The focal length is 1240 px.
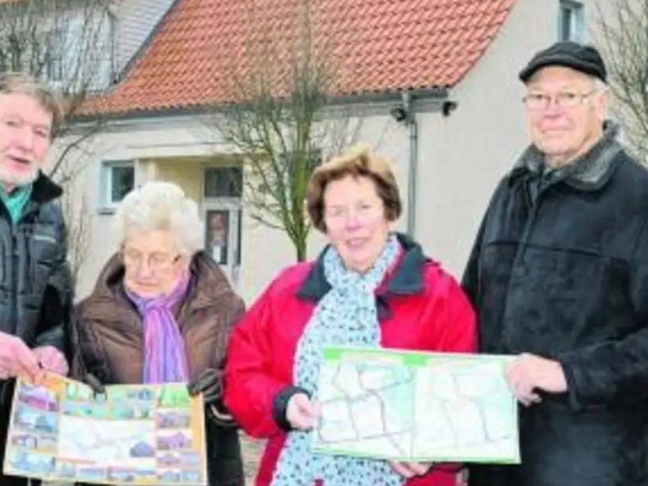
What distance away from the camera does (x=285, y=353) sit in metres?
2.56

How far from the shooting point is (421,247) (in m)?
2.59

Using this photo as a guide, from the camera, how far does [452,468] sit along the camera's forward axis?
257 cm

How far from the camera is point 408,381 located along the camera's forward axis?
2.52 m

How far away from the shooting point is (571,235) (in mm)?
2443

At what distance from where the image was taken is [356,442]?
2.50 metres

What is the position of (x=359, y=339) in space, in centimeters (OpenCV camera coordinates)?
(7, 20, 251)

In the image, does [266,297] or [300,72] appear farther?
[300,72]

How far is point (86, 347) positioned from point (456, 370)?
797 mm

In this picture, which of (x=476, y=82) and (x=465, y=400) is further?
(x=476, y=82)

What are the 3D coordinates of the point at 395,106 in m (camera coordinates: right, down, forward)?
(0.18, -0.33, 3.04)

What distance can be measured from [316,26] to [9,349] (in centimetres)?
119

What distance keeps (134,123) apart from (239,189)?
0.37 metres

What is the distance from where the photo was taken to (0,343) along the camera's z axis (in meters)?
2.52

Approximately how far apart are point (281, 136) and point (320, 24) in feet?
1.10

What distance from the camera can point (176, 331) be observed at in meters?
2.59

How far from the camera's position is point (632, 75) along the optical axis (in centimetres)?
287

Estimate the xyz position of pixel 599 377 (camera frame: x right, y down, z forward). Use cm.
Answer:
(52, 25, 236)

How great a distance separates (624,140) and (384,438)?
0.85 m

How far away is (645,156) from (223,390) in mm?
1068

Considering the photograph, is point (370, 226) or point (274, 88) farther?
point (274, 88)
